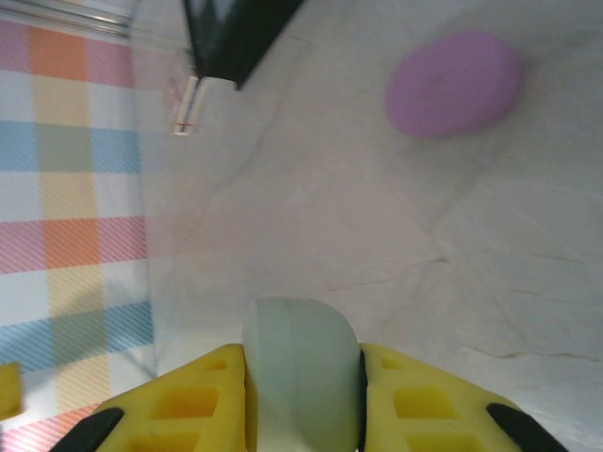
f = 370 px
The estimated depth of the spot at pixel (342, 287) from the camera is 26cm.
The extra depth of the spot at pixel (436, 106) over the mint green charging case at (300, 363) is 9cm.
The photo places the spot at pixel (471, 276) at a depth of 18cm.
